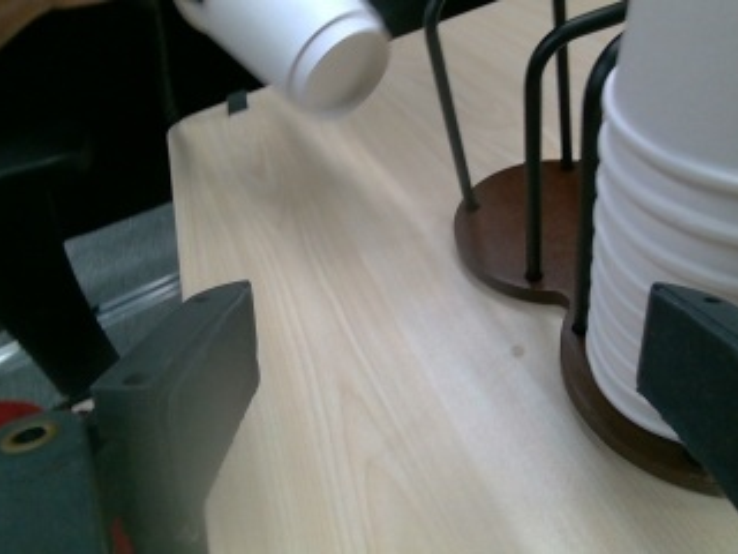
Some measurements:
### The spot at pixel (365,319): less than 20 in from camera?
Yep

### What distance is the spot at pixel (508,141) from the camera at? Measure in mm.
343 mm

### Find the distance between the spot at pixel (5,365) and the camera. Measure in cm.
133.2 cm

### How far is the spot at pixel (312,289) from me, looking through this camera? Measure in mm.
292 mm

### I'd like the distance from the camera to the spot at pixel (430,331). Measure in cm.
24.8 cm

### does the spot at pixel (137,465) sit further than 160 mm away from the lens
Nope

